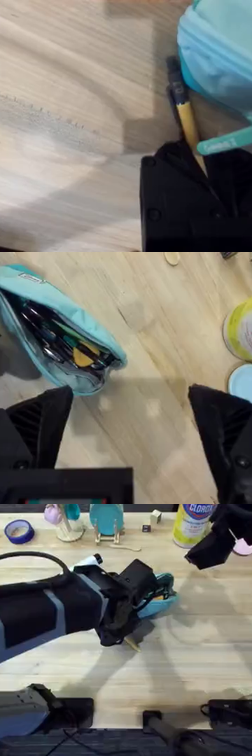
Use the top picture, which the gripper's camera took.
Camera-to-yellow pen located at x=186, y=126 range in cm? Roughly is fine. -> approximately 19 cm
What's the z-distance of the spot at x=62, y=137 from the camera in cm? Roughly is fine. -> approximately 19 cm
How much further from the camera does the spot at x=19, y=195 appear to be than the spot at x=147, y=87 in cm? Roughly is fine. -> approximately 4 cm
